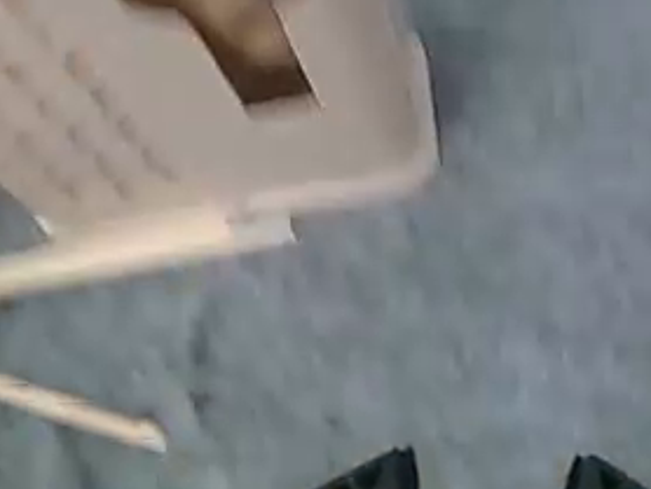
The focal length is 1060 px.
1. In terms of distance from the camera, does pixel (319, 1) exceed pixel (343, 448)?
no
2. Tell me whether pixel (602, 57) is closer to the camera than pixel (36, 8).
no
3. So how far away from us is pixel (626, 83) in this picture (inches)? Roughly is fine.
approximately 13 inches
